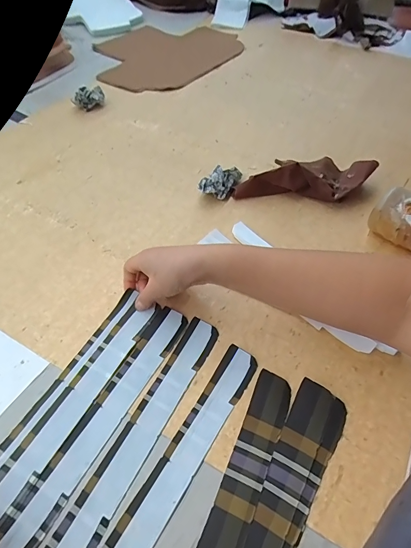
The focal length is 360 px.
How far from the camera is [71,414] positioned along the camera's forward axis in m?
0.359

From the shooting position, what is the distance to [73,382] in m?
0.379

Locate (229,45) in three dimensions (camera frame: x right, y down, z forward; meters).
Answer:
(0.063, -0.610, 0.967)

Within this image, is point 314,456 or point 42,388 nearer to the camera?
point 314,456

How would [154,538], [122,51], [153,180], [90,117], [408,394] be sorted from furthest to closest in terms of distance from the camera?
[122,51] → [90,117] → [153,180] → [408,394] → [154,538]

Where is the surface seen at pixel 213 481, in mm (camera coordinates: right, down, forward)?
(7, 185, 317)

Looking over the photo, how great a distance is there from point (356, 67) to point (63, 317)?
895mm

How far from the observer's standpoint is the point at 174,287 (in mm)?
378

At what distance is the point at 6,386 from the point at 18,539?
0.143 metres

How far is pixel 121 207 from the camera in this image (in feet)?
1.807

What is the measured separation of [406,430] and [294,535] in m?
0.144

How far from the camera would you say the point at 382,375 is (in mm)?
373

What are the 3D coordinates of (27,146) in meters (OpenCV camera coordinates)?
(-0.311, -0.223, 0.640)

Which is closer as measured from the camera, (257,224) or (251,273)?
(251,273)

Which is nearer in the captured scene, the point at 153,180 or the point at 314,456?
the point at 314,456

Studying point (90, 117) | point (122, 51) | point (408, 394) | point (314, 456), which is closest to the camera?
point (314, 456)

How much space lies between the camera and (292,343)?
1.325ft

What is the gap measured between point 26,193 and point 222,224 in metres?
0.310

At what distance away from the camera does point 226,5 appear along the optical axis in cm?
104.8

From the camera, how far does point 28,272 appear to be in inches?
18.75

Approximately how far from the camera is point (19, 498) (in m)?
0.314

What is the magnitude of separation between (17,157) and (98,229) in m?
0.235

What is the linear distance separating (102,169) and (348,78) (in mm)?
627
